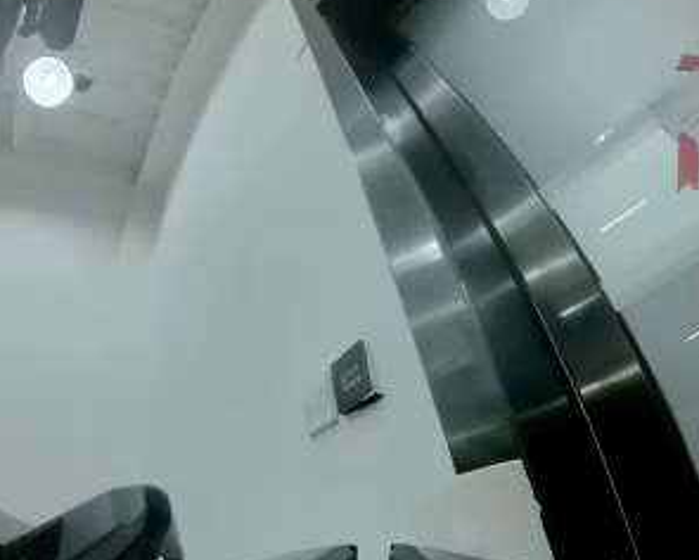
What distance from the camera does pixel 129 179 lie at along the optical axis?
455.6 centimetres

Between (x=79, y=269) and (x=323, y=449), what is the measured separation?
4.11 metres

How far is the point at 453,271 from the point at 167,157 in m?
4.68

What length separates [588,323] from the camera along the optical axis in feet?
1.42

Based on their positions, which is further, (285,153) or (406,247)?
(285,153)

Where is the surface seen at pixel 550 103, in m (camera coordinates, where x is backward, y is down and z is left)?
(-0.613, -0.347, -0.362)

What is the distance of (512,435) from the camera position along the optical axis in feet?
0.89

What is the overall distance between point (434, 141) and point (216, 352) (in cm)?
86.8

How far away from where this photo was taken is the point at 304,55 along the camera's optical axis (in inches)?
50.41

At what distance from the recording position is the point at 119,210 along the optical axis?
423.0 centimetres

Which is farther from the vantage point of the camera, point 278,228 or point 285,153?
point 285,153

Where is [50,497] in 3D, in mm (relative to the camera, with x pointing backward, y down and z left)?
(-2003, 1497, 2377)

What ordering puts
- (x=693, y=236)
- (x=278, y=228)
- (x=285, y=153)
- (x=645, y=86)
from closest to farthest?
(x=693, y=236) < (x=645, y=86) < (x=278, y=228) < (x=285, y=153)

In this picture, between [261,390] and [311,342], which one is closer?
[311,342]

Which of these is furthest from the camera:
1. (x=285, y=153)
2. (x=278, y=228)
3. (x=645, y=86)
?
(x=285, y=153)

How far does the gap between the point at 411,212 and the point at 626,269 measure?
1.012ft

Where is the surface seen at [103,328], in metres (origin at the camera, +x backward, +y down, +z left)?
(-3.191, 0.364, 2.429)

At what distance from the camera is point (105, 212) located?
4.09 metres

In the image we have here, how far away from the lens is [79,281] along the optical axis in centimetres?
338.7

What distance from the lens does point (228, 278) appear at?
3.910 ft

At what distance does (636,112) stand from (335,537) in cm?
82.6

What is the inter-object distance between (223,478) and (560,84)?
1201 mm

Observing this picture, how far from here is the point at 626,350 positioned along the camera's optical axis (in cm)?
38.1
